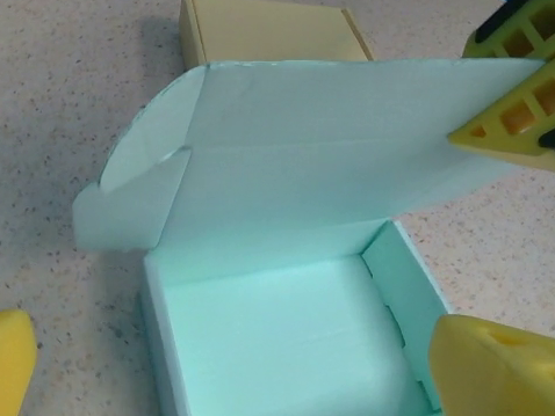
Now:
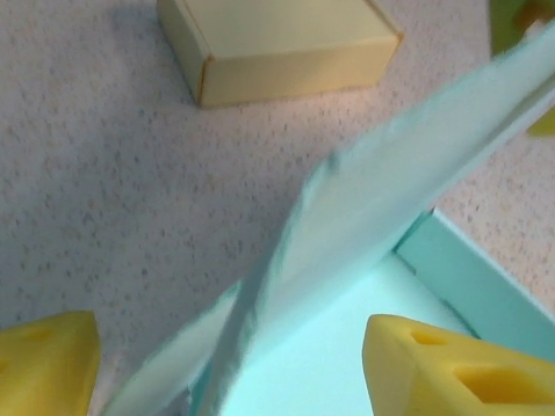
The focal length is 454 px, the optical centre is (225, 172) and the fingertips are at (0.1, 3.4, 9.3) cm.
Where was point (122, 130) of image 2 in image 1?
[123, 118]
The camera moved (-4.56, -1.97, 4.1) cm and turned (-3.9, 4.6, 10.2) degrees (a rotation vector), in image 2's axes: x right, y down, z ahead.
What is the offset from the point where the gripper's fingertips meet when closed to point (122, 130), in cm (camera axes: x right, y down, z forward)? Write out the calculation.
Match in image 1: (123, 118)
Lens distortion: small
With the camera's turn undone = (123, 118) rotated by (3.9, -4.6, -10.2) degrees = (72, 108)
Parallax in x = 72 − 122 = -50 px
Pixels from centre = 72 − 225 = -153 px
Depth = (focal length × move right − pixels from centre × move ahead) ÷ parallax = (454 × (-4.56) − (-153) × 4.1) ÷ (-50) = (-2070.24 − (-627.3)) ÷ (-50) = -1442.94 ÷ (-50) = 28.9 cm
Right of the camera = (x − centre x) × depth ÷ focal length = (122 − 225) × 28.9 ÷ 454 = -6.6 cm
Down from the camera = (y − centre y) × depth ÷ focal length = (130 − 172) × 28.9 ÷ 454 = -2.7 cm
From the fingertips = (right, down, depth) − fingertips = (-6.6, -2.7, 28.9) − (0.1, 3.4, 9.3) = (-6.7, -6.1, 19.6) cm
Between the fingers? no
